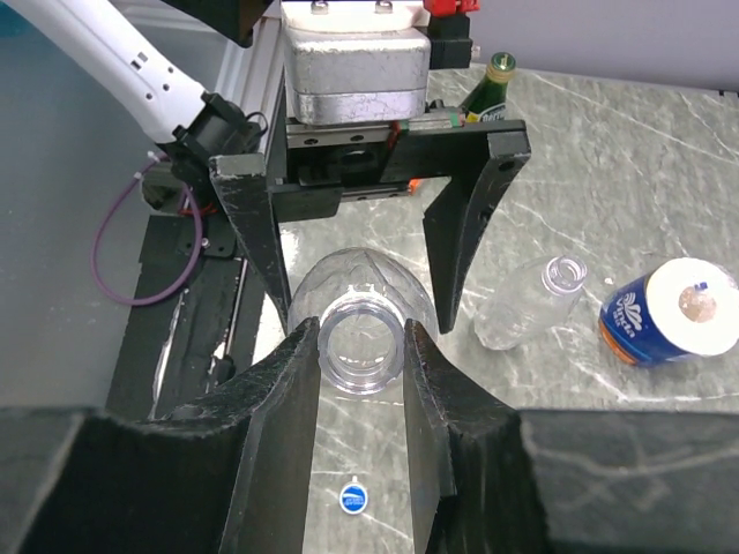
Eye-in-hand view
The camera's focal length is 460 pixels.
[INFO] camera-to-spot at (380, 21) distance (cm): 13.6
[INFO] distant one of the spot at (597, 261), the spot at (336, 192): spot at (597, 261)
[INFO] the spot at (568, 217) distance from lens (cm): 60.8
[INFO] viewer distance to the spot at (457, 248) (cm): 24.0
[INFO] measured depth of the spot at (559, 121) (cm): 65.9
